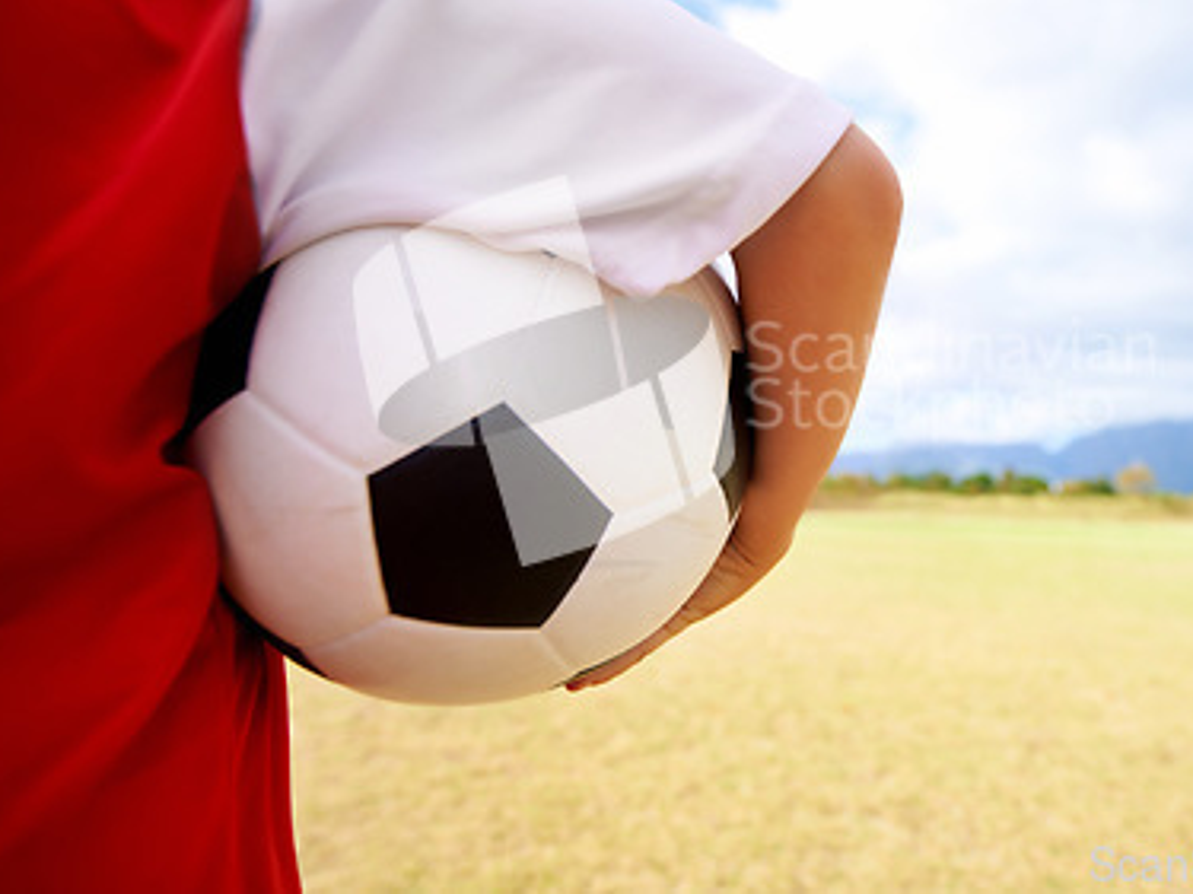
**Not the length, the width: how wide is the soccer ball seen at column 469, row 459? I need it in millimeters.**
220 mm

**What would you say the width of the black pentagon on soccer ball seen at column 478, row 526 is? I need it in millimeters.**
93 mm

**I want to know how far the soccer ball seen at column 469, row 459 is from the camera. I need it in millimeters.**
412 mm

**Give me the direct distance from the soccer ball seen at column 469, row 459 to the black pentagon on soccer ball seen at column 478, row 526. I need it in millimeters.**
31 mm

